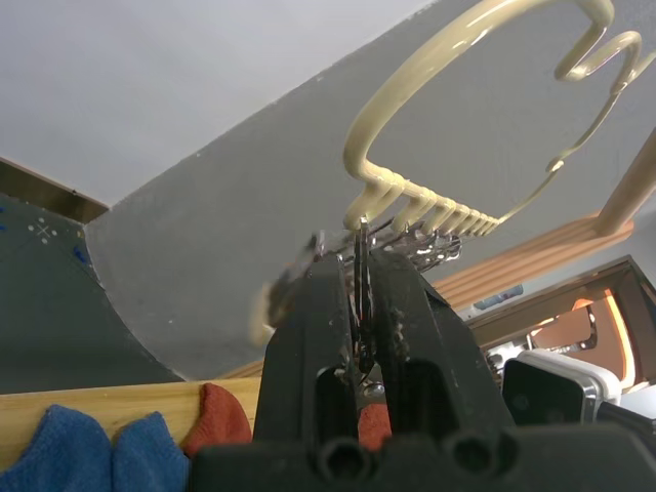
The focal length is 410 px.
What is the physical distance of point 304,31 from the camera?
0.855m

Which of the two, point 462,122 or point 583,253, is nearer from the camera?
point 583,253

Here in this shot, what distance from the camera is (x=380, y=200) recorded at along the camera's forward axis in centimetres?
9.8

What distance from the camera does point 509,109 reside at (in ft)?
2.372

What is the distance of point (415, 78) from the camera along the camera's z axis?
78 mm

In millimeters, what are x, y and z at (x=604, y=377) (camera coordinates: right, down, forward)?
(119, 59, 171)

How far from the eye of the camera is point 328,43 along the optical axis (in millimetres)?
900

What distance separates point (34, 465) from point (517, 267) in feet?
1.597

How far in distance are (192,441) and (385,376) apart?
0.317 meters

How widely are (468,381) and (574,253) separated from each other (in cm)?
49.2

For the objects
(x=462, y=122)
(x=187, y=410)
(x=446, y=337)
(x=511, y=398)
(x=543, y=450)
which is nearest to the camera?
(x=543, y=450)

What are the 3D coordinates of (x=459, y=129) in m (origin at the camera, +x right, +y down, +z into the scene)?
(0.247, -0.212, 0.753)

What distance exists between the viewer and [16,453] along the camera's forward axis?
0.741 feet

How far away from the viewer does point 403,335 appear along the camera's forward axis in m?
0.067

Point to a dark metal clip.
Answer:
(361, 269)

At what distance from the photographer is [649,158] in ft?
1.132

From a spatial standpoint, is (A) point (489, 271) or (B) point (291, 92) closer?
(A) point (489, 271)

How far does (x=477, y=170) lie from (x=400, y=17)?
16.77 inches
